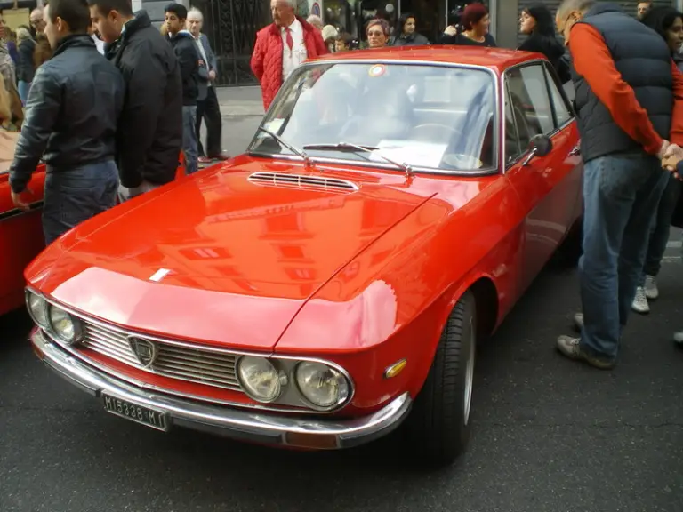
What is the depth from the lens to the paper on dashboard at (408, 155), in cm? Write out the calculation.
Edge pixels: (372, 151), (441, 159)
True size across the view: about 34.9 cm
Size in the image = sqrt((441 - 372)^2 + (159 - 151)^2) = 69 px
Focal length: about 690 px
Distance = focal length * true size / size in the image = 690 * 34.9 / 69 = 349.0 cm
